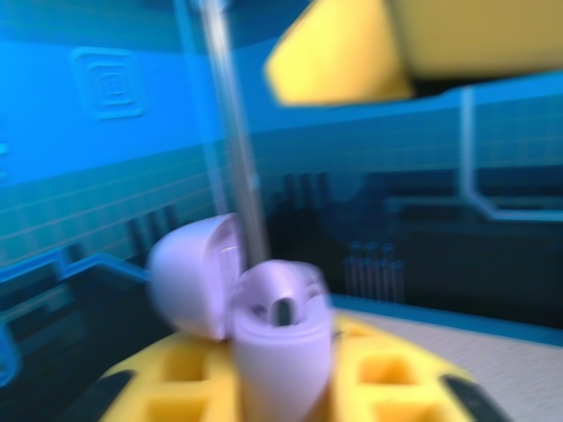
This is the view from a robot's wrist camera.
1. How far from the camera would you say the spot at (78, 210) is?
around 21.7in
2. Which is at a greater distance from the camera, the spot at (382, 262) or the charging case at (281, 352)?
the spot at (382, 262)
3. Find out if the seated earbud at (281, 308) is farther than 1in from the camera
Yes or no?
yes
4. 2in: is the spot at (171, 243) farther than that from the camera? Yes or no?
yes
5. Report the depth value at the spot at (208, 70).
around 30.9in
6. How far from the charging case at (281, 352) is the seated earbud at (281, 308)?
around 0.3in
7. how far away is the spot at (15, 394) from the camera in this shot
around 18.9in
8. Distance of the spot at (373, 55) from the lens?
around 5.1in
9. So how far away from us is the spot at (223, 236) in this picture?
around 3.3in
